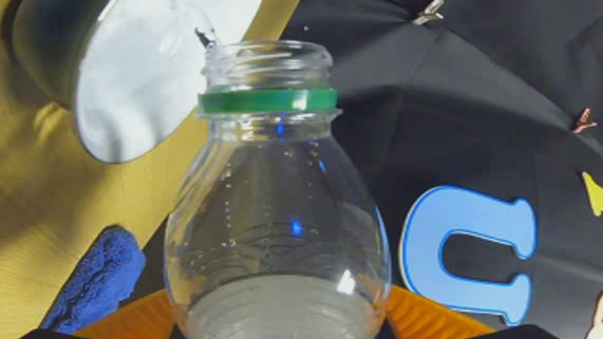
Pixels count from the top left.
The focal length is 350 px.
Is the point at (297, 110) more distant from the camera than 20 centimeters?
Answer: nope
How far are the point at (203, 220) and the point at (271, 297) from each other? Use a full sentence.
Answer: The point at (271, 297) lies at a distance from the point at (203, 220) of about 2.9 centimeters.
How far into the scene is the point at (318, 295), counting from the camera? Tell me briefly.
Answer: The point at (318, 295) sits 8.5 centimeters from the camera.
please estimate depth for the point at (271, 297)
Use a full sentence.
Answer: From the look of it, the point at (271, 297) is 8.3 centimeters from the camera.
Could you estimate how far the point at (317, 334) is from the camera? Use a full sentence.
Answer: Relative to the camera, the point at (317, 334) sits at a depth of 8.6 centimeters.
